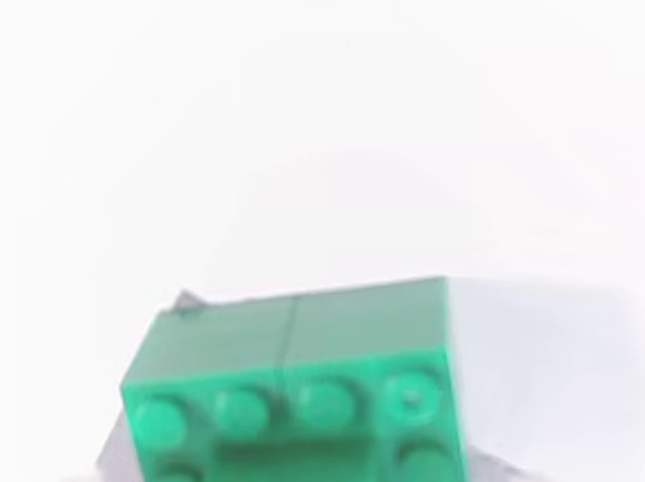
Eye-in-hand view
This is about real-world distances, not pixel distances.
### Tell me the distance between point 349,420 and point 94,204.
It comes to 1.5 inches.

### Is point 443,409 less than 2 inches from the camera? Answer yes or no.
No.

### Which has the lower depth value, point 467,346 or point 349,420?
Looks like point 349,420.

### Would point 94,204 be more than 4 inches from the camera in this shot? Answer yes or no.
Yes.

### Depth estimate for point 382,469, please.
Point 382,469 sits about 4.6 inches away.

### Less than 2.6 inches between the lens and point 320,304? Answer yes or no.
No.

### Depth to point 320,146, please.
5.0 inches from the camera.

